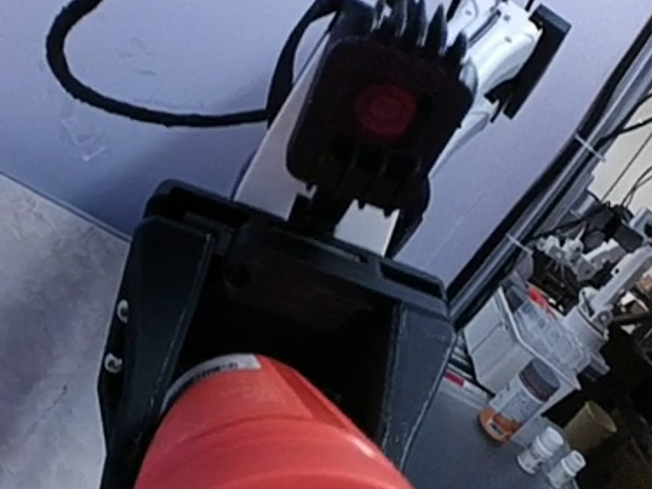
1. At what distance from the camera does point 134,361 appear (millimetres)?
Roughly 141 millimetres from the viewpoint.
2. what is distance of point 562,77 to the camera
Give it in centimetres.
Close to 66.5 centimetres.
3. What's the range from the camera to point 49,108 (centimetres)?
The camera is 64.3 centimetres from point 49,108.
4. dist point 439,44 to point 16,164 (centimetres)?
Roughly 66.7 centimetres.
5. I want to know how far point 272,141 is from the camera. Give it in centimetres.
Somewhere near 18.5 centimetres.
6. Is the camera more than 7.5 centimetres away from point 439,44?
yes
